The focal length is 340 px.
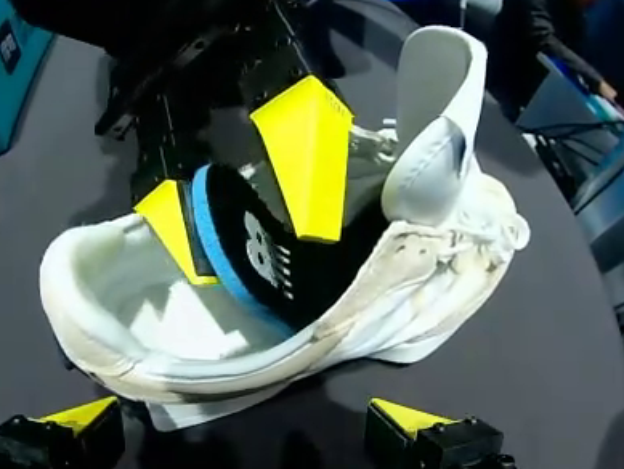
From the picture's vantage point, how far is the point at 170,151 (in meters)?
0.115

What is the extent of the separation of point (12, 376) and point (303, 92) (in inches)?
9.06

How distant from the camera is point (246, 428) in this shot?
16.2cm

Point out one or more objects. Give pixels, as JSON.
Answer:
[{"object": "sneaker", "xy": [241, 341]}, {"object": "insole", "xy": [244, 244]}]

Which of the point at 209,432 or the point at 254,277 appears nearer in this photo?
the point at 254,277

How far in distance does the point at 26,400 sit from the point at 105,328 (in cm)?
14.7

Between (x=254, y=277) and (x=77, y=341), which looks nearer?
(x=77, y=341)

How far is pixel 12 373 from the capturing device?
0.139 metres

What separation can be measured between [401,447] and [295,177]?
77 mm

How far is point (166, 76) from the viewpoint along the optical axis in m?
0.119

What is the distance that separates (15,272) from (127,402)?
0.131 metres

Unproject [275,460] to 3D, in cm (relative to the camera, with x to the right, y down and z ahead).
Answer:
(-1.7, 12.3, 15.6)

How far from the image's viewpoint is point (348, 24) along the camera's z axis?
44.5 cm

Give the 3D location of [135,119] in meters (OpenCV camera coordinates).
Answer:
(-0.078, -0.056, 0.135)

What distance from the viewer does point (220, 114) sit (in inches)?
11.13

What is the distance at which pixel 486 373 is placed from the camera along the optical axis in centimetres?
20.8

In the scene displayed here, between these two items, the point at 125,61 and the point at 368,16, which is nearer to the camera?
the point at 125,61

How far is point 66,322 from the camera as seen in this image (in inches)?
2.86
